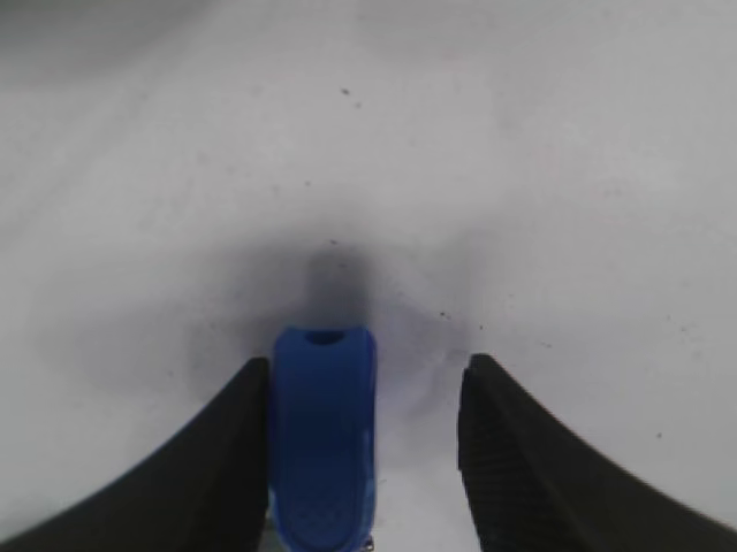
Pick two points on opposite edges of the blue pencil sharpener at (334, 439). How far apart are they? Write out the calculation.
Real size: about 1.9 cm
Opposite edges: (268, 439), (373, 439)
Size in the image = 373 - 268 = 105 px
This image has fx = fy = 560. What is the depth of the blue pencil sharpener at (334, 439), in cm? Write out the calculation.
Distance = focal length * real size / size in the image = 560 * 1.9 / 105 = 10.1 cm
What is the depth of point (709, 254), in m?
0.125
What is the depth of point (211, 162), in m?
0.117
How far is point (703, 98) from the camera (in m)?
0.116
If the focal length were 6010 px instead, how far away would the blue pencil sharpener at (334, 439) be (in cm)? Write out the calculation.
Distance = focal length * real size / size in the image = 6010 * 1.9 / 105 = 108.8 cm
